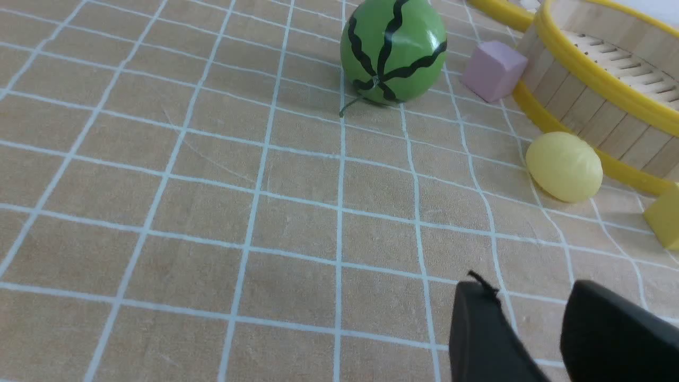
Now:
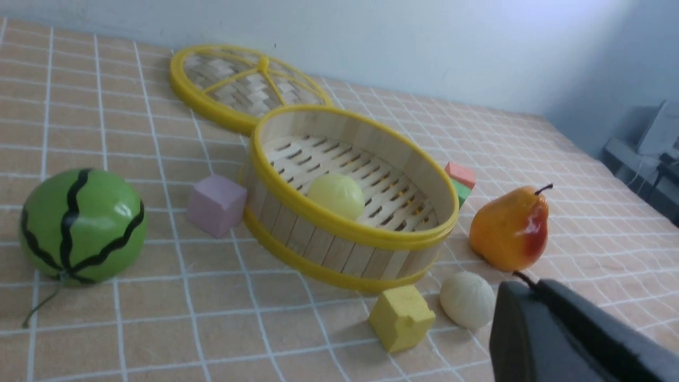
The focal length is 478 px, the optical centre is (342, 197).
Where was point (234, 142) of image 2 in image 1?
[502, 31]
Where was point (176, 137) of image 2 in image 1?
[449, 16]
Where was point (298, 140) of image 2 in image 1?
[574, 36]
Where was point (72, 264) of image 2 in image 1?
[385, 71]
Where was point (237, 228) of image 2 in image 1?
[506, 100]
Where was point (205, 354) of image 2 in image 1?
[480, 186]
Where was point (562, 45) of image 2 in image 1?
out of view
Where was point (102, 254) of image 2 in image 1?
[411, 68]
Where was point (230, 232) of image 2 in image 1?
[500, 101]
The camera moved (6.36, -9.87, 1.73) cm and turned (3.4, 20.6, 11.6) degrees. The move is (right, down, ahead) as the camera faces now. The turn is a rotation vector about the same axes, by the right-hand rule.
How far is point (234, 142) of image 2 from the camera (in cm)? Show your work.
Match in image 1: (502, 31)
Lens distortion: small
Corrected for the turn = (502, 31) rotated by (-3.4, -20.6, -11.6) degrees = (293, 58)
Disparity in y = 58 - 142 = -84 px
Pixels from centre = 58 - 197 = -139 px
Depth = (focal length · move down - pixels from centre · move ahead) / disparity = (478 · (-9.87) - (-139) · 1.73) / (-84) = (-4717.86 - (-240.47)) / (-84) = -4477.39 / (-84) = 53.3 cm
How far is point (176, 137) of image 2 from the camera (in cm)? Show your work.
Match in image 1: (449, 16)
Lens distortion: small
Corrected for the turn = (449, 16) rotated by (-3.4, -20.6, -11.6) degrees = (241, 48)
Disparity in y = 48 - 137 = -89 px
Pixels from centre = 48 - 197 = -149 px
Depth = (focal length · move down - pixels from centre · move ahead) / disparity = (478 · (-9.87) - (-149) · 1.73) / (-89) = (-4717.86 - (-257.77)) / (-89) = -4460.09 / (-89) = 50.1 cm
